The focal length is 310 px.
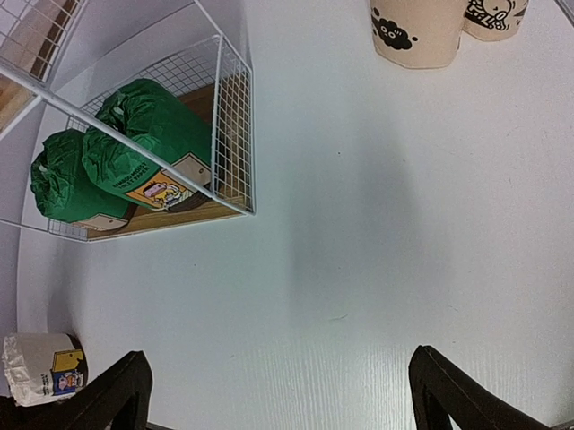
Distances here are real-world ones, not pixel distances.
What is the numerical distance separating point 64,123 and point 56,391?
22.05 inches

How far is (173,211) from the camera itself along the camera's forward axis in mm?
340

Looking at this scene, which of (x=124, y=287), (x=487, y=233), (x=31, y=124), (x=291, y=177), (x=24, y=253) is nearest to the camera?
(x=487, y=233)

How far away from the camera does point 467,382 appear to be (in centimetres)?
6.5

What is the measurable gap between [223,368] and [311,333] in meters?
0.109

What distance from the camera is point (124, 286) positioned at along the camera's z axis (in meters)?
0.383

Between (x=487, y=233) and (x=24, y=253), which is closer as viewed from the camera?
(x=487, y=233)

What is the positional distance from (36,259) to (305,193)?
1.899ft

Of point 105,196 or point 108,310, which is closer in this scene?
point 105,196

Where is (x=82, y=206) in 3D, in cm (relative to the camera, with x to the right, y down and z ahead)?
(-22.5, -1.0, 30.1)

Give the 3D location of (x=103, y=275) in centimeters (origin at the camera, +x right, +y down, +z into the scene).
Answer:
(-26.5, 9.0, 40.4)

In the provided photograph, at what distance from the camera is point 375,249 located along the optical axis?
0.909 feet

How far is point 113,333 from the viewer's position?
1.229 feet

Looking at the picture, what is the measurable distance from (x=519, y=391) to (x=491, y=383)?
0.033m

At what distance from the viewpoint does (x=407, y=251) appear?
0.266 meters

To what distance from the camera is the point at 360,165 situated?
299mm

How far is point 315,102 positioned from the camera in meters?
0.333

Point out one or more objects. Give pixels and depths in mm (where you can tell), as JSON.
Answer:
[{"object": "wire side walls", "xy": [235, 135]}, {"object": "table", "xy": [359, 269], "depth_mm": 279}]
